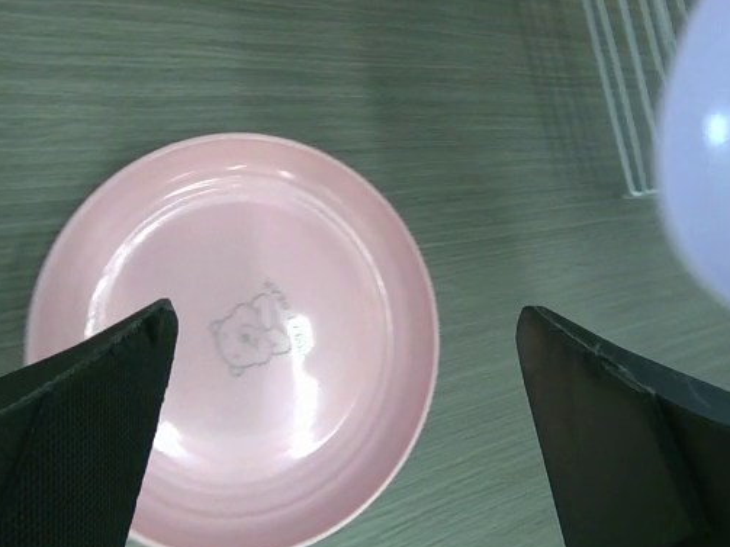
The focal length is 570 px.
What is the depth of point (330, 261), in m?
0.305
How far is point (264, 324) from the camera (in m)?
0.289
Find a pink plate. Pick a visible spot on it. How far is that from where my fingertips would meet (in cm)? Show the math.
Where the fingertips would meet: at (351, 315), depth ≈ 14.9 cm
Pink plate: at (290, 270), depth ≈ 29.8 cm
Forward = object depth - fingertip depth = 29.8 - 14.9 = 14.9 cm
Right of the fingertips ≈ -3.5 cm
Down from the fingertips ≈ -0.5 cm
Total distance = √(forward² + right² + down²) = √(14.9² + (-3.5)² + (-0.5)²) = 15.3 cm
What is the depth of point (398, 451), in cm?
29.1
